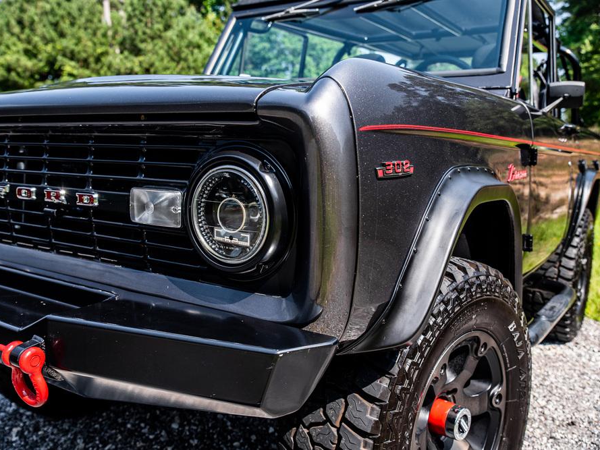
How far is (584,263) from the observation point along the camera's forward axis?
12.2ft

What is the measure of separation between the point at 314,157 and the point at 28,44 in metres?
13.3

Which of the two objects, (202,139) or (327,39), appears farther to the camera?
(327,39)

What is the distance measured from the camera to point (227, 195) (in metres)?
1.36

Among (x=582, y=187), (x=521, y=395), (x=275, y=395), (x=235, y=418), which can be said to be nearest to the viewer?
(x=275, y=395)

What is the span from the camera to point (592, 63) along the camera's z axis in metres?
17.3

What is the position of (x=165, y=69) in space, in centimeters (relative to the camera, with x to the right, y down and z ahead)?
(-304, -352, 1221)

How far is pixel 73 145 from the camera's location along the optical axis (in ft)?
5.43

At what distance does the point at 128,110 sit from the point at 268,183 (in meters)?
0.46

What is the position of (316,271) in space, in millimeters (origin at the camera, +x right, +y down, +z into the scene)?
(40, 111, 1292)

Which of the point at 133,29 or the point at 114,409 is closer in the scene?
the point at 114,409

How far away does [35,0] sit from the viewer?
12973 millimetres

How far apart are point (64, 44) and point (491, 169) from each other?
12.3 meters

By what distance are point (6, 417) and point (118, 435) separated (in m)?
0.61

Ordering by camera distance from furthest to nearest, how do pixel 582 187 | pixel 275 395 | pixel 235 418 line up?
pixel 582 187 → pixel 235 418 → pixel 275 395

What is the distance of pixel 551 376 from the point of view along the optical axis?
10.2 feet

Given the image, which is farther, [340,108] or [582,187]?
[582,187]

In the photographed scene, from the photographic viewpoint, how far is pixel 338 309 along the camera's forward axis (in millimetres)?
1309

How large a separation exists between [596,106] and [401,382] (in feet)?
66.9

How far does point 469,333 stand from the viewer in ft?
5.52

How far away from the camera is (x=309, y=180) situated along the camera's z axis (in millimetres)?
1271

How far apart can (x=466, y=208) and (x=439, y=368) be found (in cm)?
48

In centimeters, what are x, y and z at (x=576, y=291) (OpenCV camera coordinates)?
(167, 40, 326)
